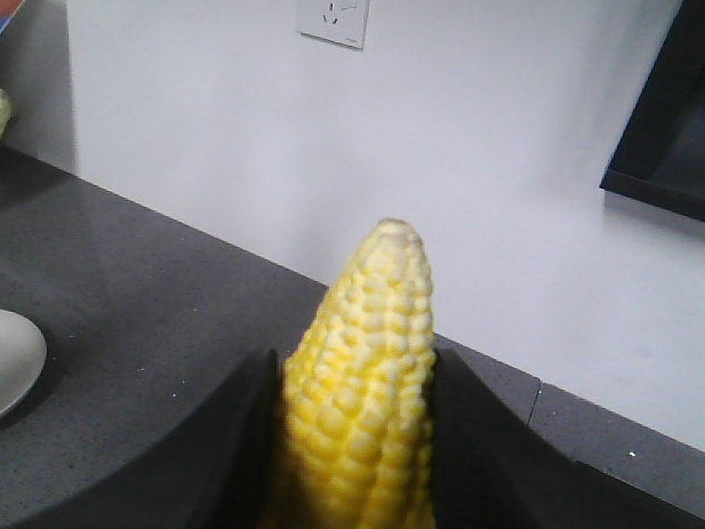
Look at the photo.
Question: Estimate how far from the lens the spot at pixel x=555, y=354 is.
Answer: 72.8cm

Question: Compute the norm of the vector from the spot at pixel x=698, y=83 to the spot at pixel x=179, y=278.
Answer: 67.9cm

Question: Along the viewing direction, how far away is the spot at pixel x=646, y=489?
Answer: 62.4cm

Question: What's farther from the viewpoint: the spot at pixel x=698, y=83 or the spot at pixel x=179, y=278?
Answer: the spot at pixel x=179, y=278

